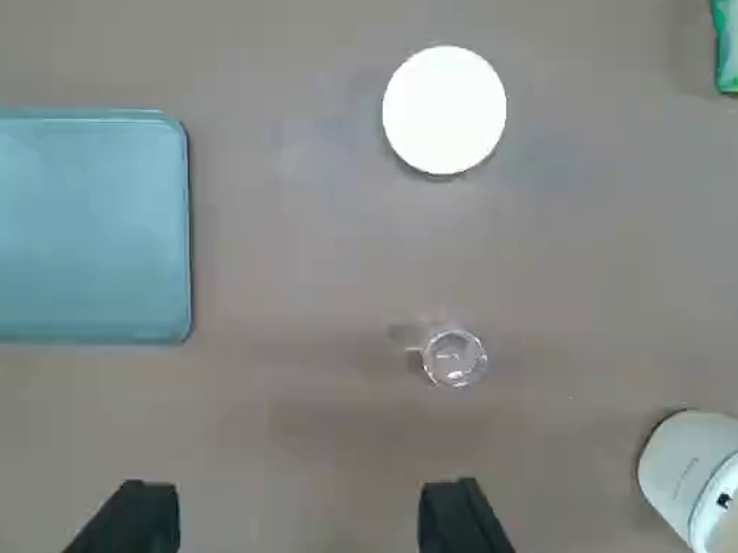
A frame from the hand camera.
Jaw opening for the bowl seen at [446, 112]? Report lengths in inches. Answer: 4.7 inches.
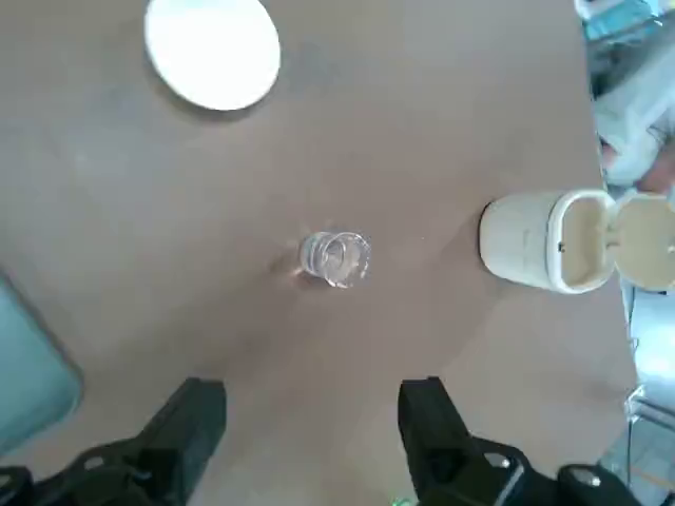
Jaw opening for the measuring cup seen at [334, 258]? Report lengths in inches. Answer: 2.5 inches.
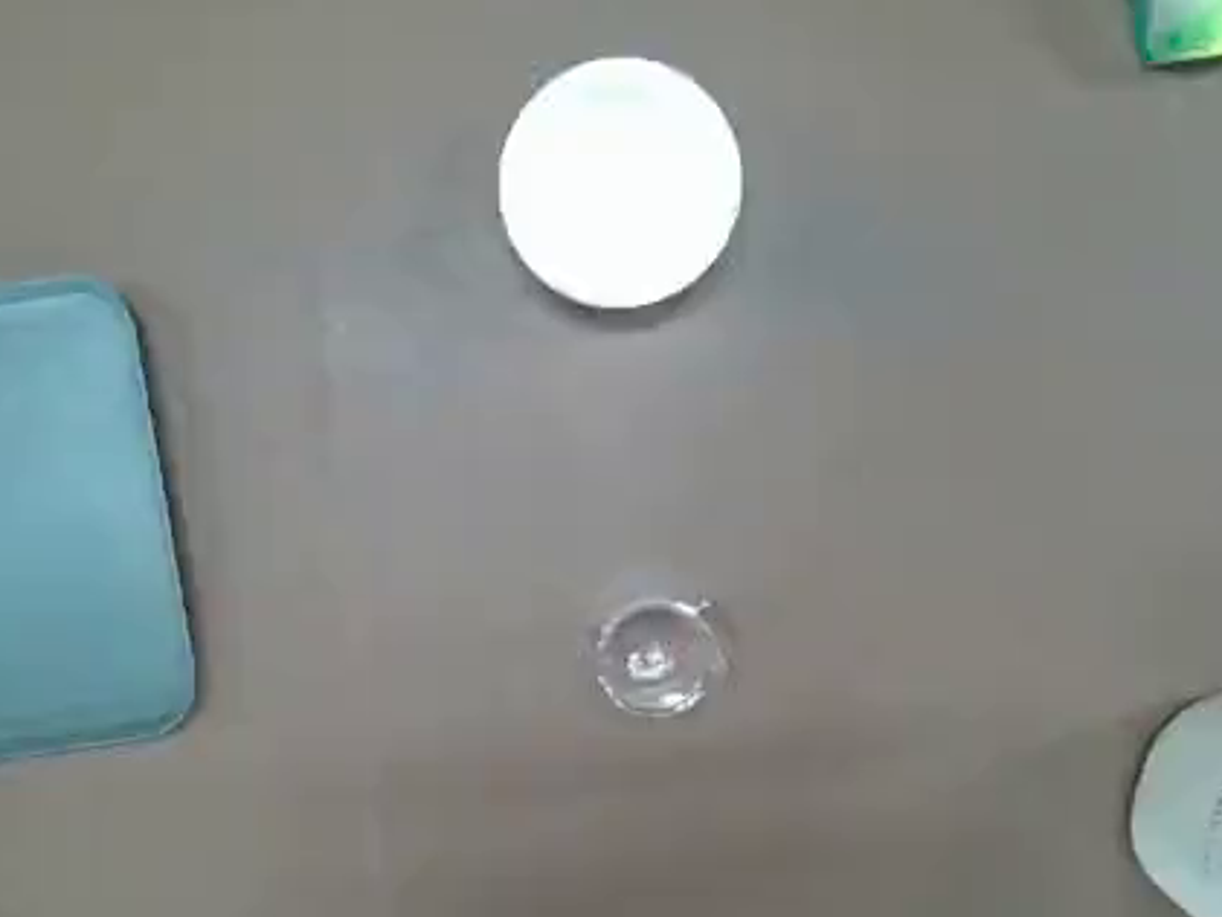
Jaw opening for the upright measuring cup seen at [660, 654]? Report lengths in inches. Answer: 2.9 inches.
